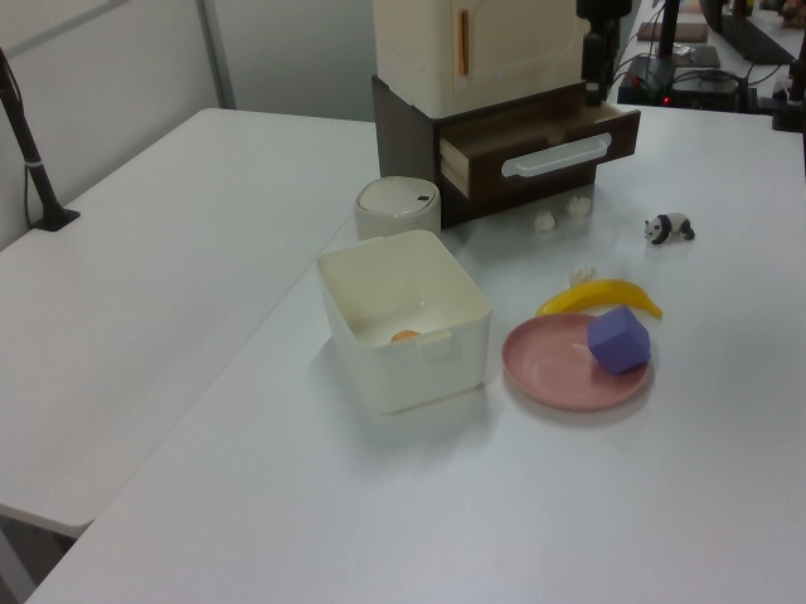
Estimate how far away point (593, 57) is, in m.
1.029
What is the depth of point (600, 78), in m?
1.039
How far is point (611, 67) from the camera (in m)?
1.141
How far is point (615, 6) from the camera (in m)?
1.021
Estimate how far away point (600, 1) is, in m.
1.019
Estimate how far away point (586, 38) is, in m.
1.026
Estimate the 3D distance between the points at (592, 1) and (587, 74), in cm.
9.4
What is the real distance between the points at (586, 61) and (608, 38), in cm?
5.7
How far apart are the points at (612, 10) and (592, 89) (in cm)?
10.5
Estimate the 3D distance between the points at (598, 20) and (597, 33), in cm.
1.7
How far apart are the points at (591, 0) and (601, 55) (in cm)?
7.5
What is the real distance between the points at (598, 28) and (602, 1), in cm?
3.4
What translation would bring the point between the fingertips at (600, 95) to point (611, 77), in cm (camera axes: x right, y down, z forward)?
2.3, -3.3, 2.3
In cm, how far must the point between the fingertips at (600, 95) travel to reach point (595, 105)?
4.9
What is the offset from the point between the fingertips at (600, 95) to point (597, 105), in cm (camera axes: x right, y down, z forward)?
-1.4, 2.5, -4.0
